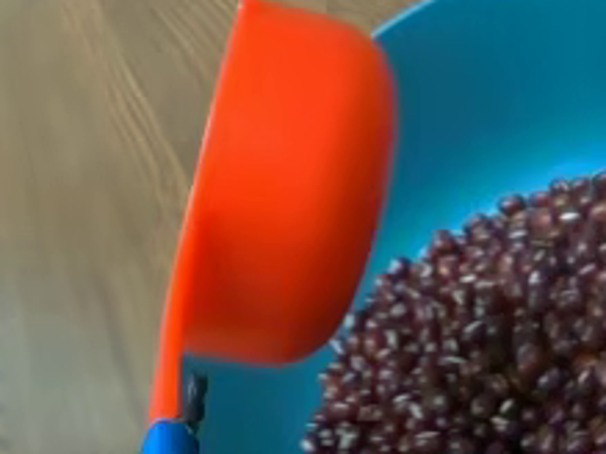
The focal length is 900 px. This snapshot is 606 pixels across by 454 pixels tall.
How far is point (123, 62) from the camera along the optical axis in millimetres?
656

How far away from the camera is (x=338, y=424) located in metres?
0.255

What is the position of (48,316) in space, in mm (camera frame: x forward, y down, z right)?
(509, 52, -149)

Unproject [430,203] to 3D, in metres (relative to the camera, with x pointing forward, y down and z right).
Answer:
(0.282, -0.007, 0.038)

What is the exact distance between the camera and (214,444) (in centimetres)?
23.1

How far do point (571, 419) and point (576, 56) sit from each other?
0.305 feet

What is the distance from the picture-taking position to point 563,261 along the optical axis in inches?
9.64

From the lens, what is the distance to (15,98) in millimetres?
769

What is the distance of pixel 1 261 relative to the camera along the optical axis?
59.8 centimetres

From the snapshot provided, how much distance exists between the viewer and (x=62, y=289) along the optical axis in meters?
0.519

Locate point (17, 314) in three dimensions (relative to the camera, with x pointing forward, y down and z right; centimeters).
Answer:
(53.7, 5.4, -17.6)

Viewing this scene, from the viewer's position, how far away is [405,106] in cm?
26.6

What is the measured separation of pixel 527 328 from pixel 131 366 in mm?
245

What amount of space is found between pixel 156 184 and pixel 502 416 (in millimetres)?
335

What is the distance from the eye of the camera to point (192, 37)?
60.2 centimetres
